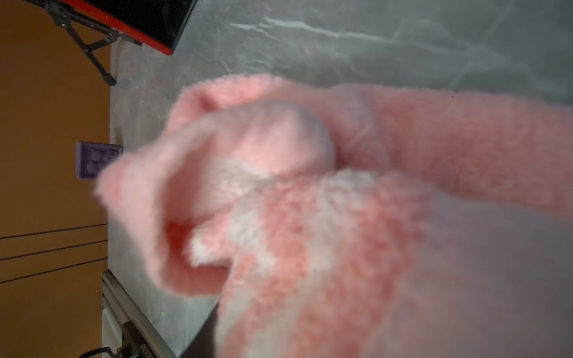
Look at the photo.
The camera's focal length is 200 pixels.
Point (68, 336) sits 0.421 m from the camera.
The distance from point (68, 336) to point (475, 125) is 0.705 m.
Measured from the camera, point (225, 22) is 0.164 m away.
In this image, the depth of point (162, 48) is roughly 0.220 m.
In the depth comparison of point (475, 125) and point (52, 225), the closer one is point (475, 125).
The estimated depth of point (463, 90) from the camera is 0.070 m.
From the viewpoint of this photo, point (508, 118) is 0.060 m away.
